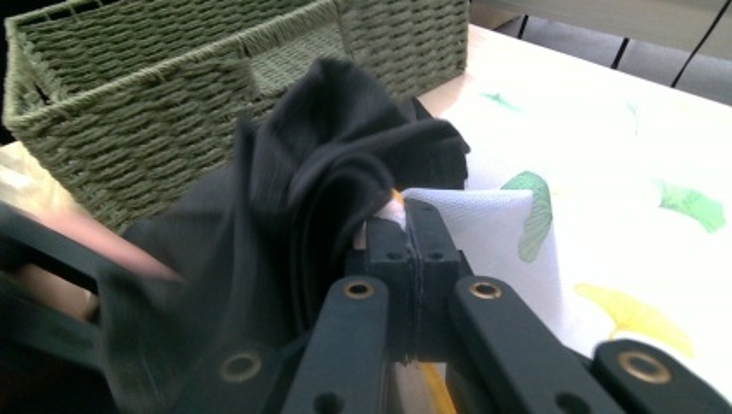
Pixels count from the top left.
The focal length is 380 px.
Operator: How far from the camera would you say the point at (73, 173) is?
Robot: Approximately 0.243 metres.
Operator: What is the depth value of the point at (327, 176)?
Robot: Maybe 0.101 metres.
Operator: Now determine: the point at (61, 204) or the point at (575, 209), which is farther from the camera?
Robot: The farther one is the point at (61, 204).
